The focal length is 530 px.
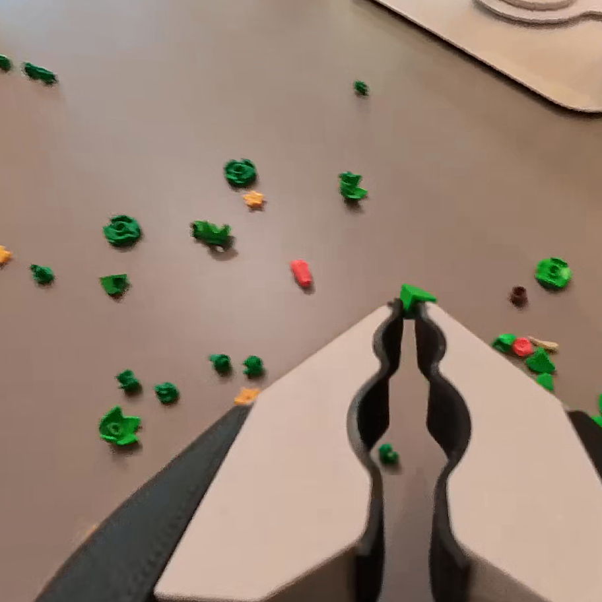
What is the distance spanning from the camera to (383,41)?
352 millimetres

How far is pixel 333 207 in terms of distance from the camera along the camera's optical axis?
271 mm

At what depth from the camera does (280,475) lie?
81mm

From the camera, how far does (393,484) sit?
0.600ft

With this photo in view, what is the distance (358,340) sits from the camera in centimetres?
11.3

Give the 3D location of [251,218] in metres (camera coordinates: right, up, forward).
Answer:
(-0.019, 0.037, 0.274)

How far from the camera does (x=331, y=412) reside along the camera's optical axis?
9.3cm

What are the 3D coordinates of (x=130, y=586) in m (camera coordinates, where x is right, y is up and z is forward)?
(-0.020, -0.036, 0.068)

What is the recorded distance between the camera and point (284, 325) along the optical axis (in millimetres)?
233

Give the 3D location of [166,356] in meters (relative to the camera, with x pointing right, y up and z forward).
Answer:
(-0.051, -0.025, 0.233)

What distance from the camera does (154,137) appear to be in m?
0.320

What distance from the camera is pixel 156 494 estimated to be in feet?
0.268
